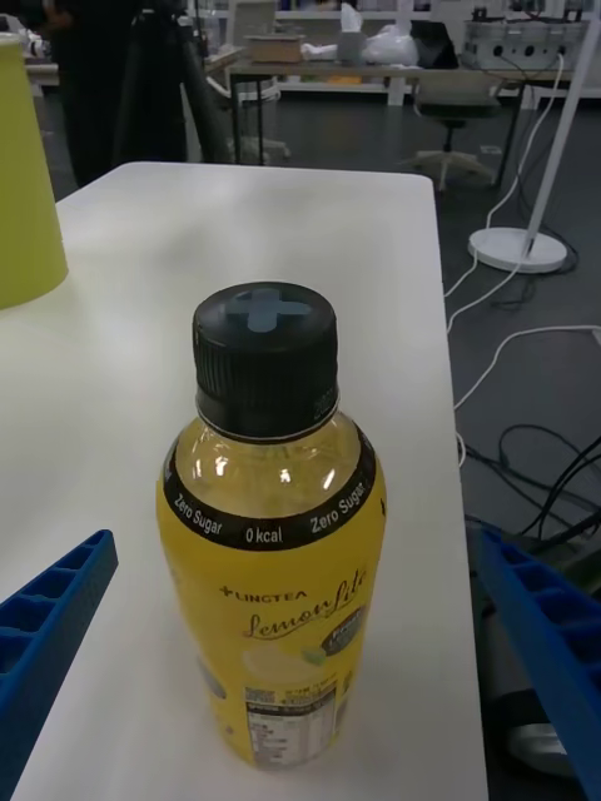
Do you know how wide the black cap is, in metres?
0.029
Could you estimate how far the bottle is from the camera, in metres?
0.109
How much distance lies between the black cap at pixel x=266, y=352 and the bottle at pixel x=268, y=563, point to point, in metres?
0.048
